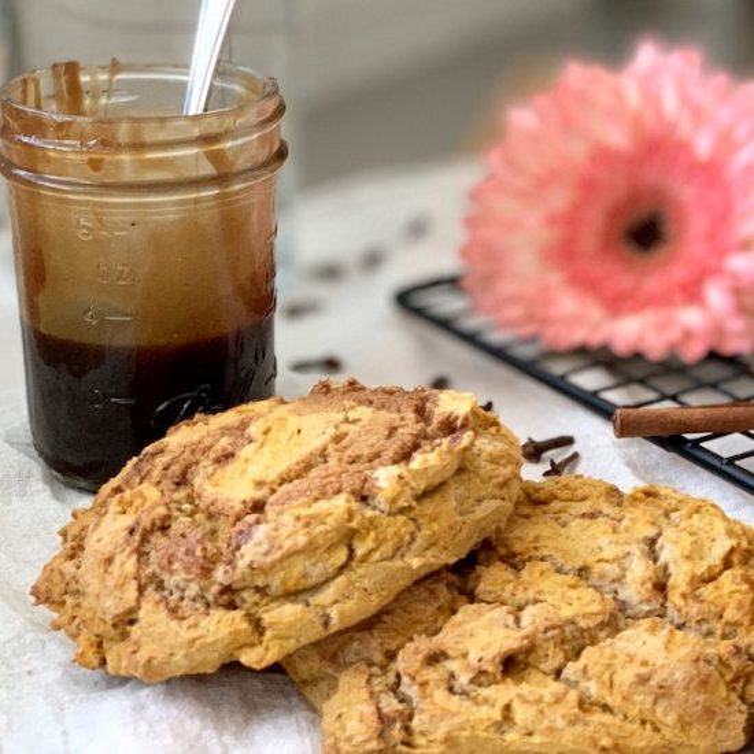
**Which item takes up more length in the real world, the scone at (274,525) or the whole clove at (318,365)?**
The scone

**From where this photo was taken, how far away is the whole clove at (318,365), in mm? A rough figure will do.**
551 millimeters

